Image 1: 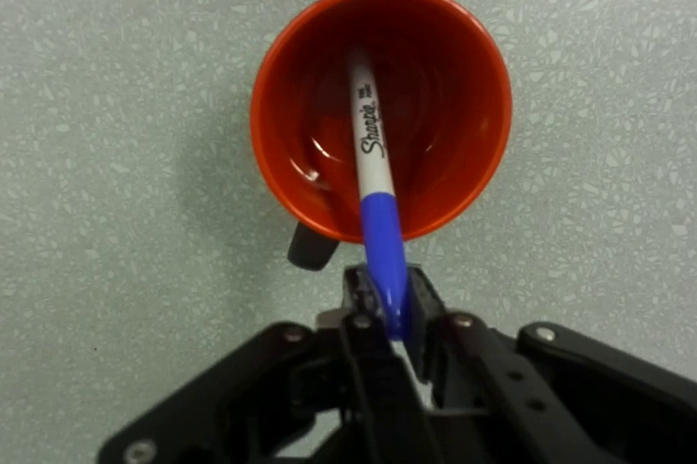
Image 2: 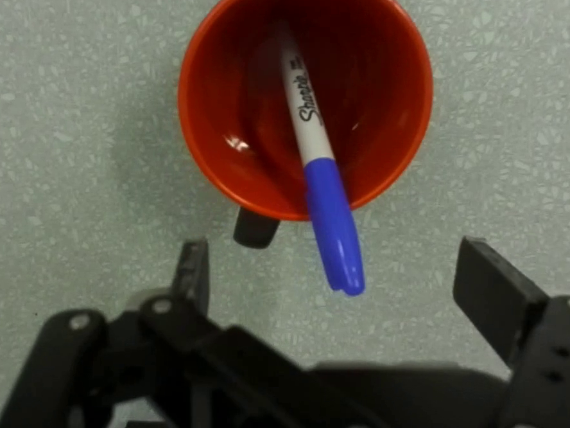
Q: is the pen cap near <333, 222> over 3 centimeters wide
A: No
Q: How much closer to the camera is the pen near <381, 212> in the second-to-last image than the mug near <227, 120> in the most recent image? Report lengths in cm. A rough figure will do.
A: 5 centimeters
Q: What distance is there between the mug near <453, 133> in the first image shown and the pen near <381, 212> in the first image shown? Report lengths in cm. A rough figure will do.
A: 5 centimeters
